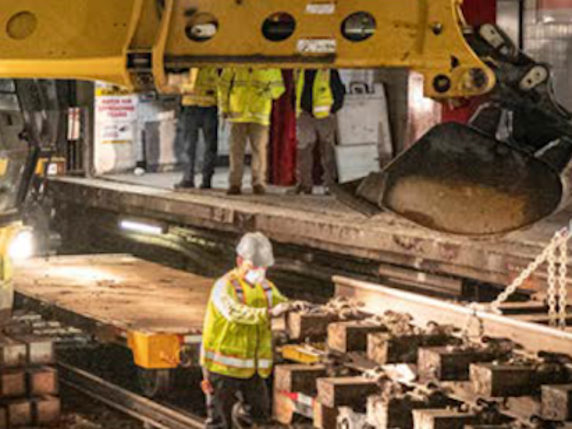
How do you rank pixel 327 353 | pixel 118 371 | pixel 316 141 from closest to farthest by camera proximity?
pixel 327 353 < pixel 118 371 < pixel 316 141

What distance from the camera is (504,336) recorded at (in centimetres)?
1138

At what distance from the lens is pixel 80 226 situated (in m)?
23.8

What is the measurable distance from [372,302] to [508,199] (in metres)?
3.39

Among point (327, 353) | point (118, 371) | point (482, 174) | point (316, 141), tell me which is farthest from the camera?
point (316, 141)

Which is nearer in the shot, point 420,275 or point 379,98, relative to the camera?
point 420,275

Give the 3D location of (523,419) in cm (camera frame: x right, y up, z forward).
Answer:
(129, -111, 1008)

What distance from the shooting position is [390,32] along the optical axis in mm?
9760

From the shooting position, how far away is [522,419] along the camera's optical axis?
10093 millimetres

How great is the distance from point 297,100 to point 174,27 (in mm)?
10148

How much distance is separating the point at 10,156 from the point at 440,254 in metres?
4.64

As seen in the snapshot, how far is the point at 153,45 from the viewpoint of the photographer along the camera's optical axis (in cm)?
1022

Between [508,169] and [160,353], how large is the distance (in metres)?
4.74

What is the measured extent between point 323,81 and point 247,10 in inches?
387

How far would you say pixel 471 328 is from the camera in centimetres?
1141

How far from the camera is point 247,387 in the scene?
37.6ft

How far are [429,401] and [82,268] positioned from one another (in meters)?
7.69

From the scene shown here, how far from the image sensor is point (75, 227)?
938 inches

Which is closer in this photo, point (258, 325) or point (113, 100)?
point (258, 325)

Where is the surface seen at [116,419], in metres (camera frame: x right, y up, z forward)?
(-1.31, -1.58, 14.33)

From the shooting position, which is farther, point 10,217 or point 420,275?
point 420,275

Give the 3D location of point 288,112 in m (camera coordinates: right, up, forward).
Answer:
(0.03, 1.20, 21.87)

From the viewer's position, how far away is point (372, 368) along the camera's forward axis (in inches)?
454
